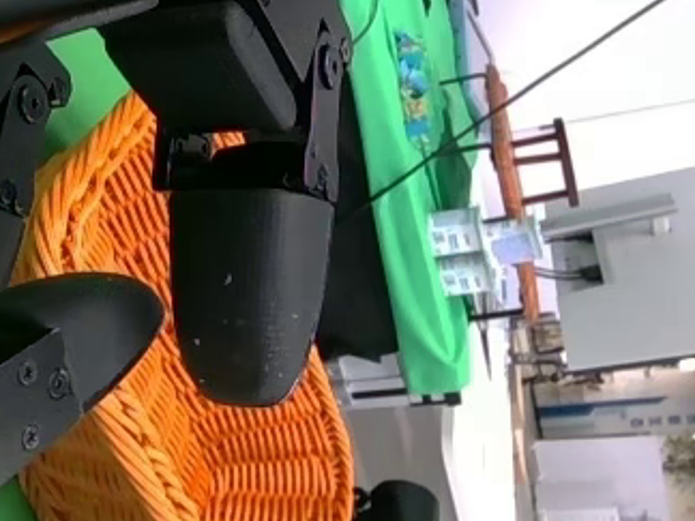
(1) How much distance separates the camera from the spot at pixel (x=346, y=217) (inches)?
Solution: Approx. 37in.
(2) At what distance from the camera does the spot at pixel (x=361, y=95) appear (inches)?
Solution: Approx. 34in.
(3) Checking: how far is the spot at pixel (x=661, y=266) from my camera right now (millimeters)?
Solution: Approx. 1451mm.
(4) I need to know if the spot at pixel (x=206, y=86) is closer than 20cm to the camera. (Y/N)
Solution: Y.
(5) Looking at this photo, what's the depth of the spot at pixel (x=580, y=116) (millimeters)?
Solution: Approx. 2108mm.
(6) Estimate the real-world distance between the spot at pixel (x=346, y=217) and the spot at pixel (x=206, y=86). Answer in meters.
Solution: Approx. 0.81m.
